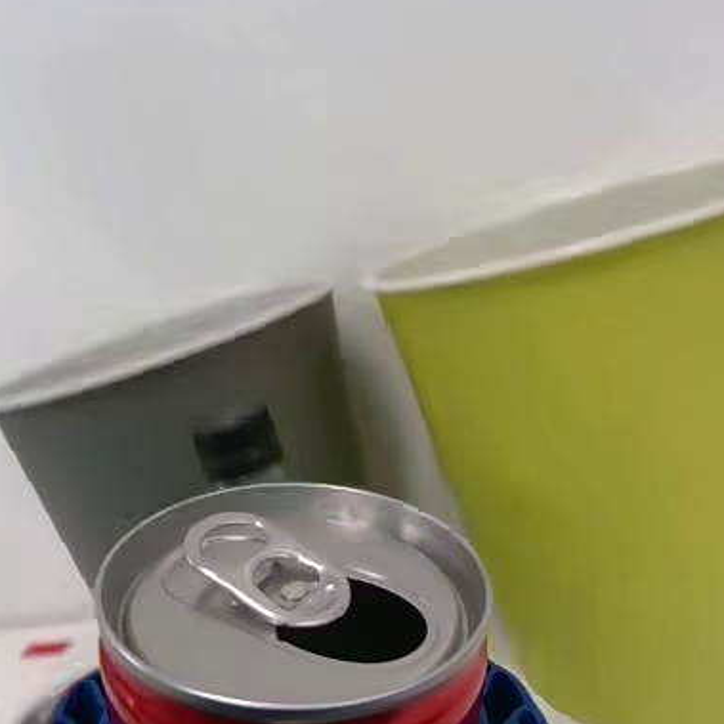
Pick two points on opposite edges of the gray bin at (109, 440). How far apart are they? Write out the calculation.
Physical span ≈ 16.9 cm
Edges: (35, 486), (341, 371)
Apparent span = √((341 - 35)² + (486 - 371)²) = 327 px
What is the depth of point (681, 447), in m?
0.278
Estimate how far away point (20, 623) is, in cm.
64.9
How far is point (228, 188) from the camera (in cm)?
46.4
